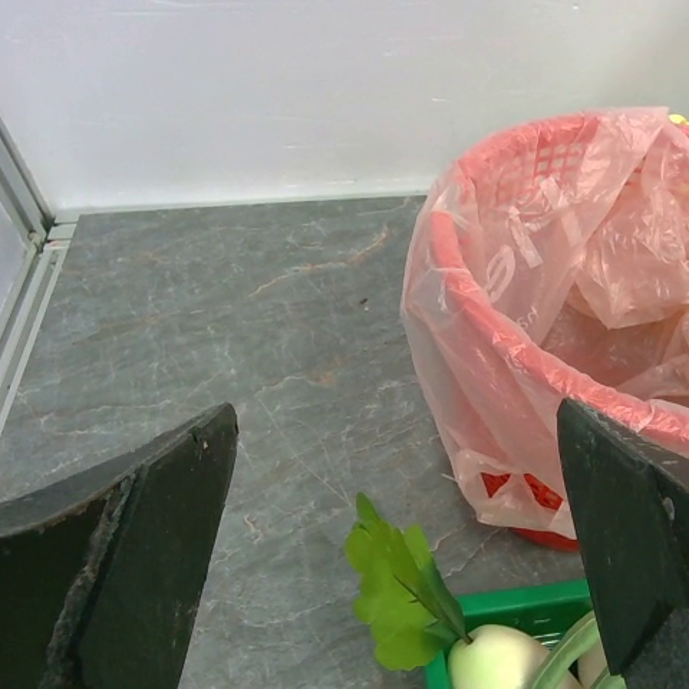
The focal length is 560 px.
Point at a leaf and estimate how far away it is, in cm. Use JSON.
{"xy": [405, 603], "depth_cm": 27.7}
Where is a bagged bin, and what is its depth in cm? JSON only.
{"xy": [635, 264], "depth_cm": 36.4}
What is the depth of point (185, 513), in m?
0.12
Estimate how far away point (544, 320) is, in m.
0.41
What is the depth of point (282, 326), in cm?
52.9
